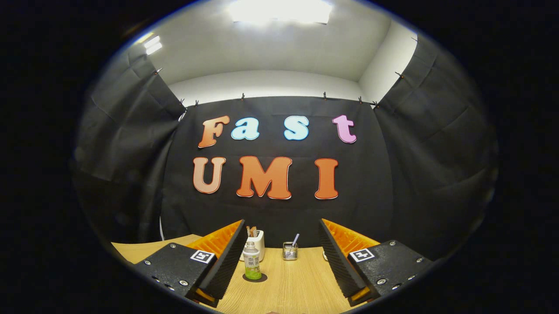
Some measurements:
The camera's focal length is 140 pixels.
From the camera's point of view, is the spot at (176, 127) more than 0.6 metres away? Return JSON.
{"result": true}
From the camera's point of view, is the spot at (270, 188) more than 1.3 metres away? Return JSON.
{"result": false}
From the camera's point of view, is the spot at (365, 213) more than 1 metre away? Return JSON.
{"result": false}
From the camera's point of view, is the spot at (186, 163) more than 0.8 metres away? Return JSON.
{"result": true}
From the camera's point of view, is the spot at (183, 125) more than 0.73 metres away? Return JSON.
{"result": true}
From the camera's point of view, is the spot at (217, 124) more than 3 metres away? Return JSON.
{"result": false}
